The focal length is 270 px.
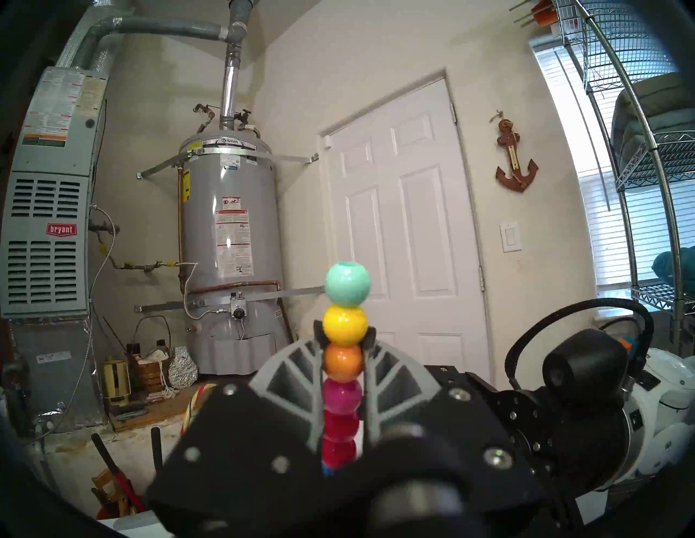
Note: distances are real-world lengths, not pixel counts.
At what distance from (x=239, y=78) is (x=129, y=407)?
269.2 cm

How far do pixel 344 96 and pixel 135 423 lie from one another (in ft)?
6.448

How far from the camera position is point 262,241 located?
1.562 m

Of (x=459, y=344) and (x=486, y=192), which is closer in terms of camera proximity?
(x=486, y=192)

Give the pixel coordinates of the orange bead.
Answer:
(343, 363)

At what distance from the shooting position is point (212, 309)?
1.366 metres

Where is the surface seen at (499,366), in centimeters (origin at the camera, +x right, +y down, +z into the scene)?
(64.9, 41.6, 104.5)

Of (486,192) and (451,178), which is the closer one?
(486,192)

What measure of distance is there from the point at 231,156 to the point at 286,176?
1.453ft

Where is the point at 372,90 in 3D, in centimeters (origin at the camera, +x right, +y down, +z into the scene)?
(15.2, -100.7, 140.9)

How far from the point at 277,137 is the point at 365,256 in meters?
1.202

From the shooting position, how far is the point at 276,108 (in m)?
1.950

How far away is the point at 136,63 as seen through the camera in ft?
4.950

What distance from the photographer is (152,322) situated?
1.465 metres

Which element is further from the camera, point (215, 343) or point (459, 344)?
point (215, 343)

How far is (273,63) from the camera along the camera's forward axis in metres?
2.003

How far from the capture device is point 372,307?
1.467 metres

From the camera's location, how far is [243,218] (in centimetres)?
148.6
